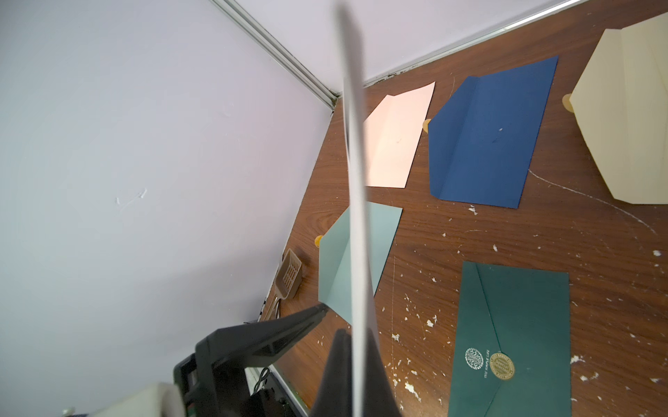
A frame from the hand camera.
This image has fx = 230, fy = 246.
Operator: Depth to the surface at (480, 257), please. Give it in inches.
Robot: 13.3
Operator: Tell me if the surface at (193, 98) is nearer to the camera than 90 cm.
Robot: Yes.
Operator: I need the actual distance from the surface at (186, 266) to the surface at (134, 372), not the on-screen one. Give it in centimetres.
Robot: 24.1
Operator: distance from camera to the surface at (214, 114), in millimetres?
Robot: 611
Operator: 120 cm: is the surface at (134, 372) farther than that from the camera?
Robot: No.
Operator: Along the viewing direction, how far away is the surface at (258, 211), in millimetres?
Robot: 698
